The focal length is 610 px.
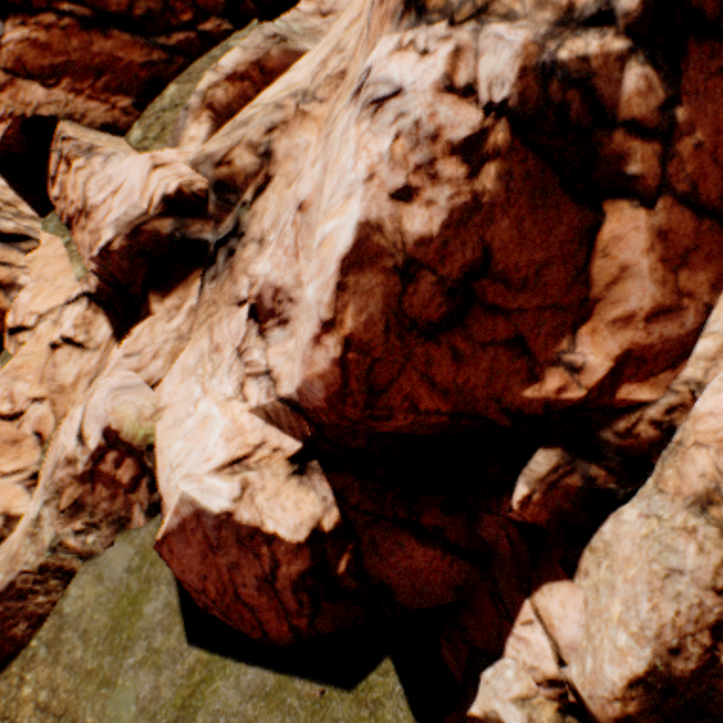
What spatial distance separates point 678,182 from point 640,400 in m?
3.34

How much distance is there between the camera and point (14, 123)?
89.3 feet

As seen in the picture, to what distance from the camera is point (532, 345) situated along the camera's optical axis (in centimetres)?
944

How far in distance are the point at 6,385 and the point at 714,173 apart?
20913mm

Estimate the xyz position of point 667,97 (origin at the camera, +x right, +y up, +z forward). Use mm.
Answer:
(4630, 3995, 8572)

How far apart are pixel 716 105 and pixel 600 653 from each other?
26.9ft

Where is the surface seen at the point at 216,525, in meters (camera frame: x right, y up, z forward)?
(-2.70, -3.09, 12.04)

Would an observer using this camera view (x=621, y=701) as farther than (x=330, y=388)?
No

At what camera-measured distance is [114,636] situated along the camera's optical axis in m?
14.9

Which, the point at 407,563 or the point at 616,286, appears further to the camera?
the point at 407,563

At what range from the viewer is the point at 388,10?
443 inches

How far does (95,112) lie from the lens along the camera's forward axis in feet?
88.7

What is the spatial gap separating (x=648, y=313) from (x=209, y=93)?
54.1 feet

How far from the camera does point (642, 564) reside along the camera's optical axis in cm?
807

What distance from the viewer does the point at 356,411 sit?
378 inches

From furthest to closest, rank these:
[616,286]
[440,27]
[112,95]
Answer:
[112,95] > [440,27] > [616,286]

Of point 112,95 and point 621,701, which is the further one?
point 112,95

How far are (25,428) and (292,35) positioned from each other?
15995 millimetres

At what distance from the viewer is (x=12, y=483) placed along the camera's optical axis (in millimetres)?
19148

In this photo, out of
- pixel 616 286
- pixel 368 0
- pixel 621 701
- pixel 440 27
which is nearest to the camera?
pixel 621 701

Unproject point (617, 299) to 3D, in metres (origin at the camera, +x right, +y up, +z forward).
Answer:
(3.97, 0.95, 8.96)

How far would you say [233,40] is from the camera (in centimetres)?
2588

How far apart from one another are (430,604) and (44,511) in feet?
37.4
